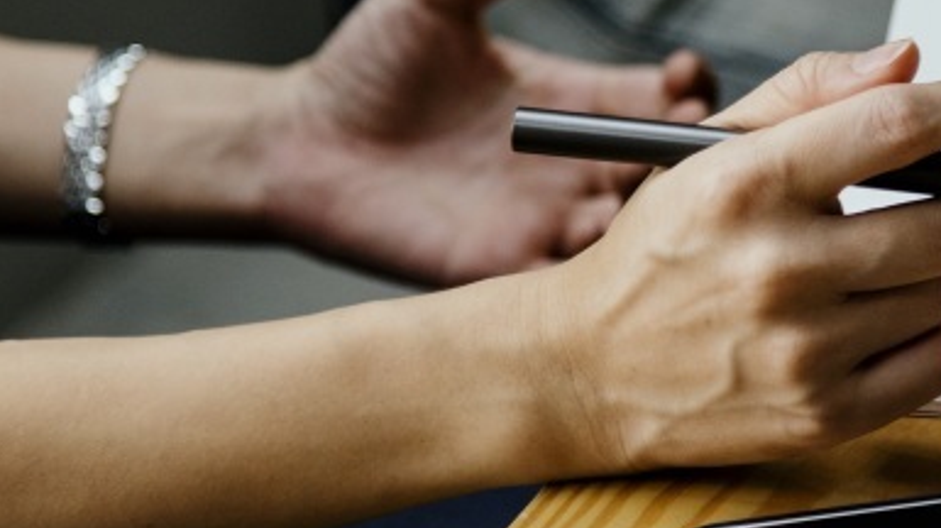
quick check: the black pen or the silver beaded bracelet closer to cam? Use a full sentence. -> Weighing the black pen against the silver beaded bracelet for camera distance, the nearer is the black pen.
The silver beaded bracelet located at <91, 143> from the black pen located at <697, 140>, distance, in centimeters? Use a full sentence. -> The actual distance between the silver beaded bracelet located at <91, 143> and the black pen located at <697, 140> is close to 35.5 centimeters.
